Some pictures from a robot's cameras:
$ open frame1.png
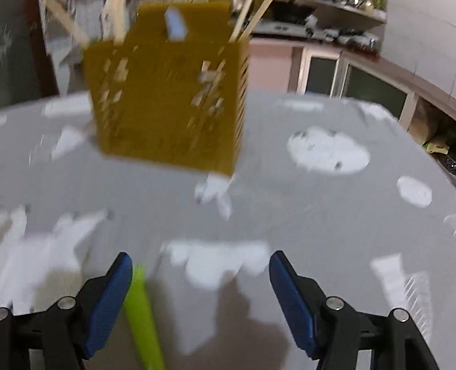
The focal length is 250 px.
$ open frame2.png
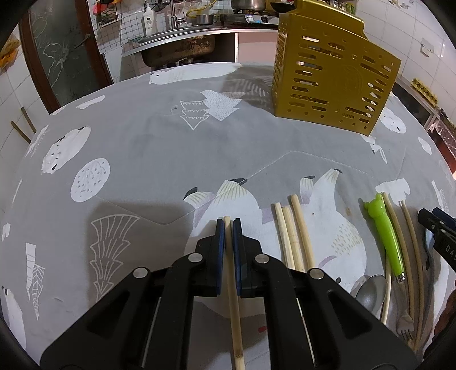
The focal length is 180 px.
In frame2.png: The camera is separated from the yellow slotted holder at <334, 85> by 15.0 centimeters.
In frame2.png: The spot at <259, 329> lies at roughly 8.4 centimeters from the camera.
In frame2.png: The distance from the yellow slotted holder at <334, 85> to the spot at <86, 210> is 29.4 centimeters.
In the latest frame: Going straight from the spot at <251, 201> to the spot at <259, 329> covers 9.9 centimeters.
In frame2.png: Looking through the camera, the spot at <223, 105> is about 21.1 centimeters away.
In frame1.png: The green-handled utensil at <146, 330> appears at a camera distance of 12.1 centimeters.
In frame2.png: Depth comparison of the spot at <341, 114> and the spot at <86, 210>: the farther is the spot at <341, 114>.
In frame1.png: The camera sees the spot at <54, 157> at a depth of 24.7 centimeters.
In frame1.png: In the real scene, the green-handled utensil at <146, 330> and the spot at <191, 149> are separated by 16.2 centimeters, point to point.
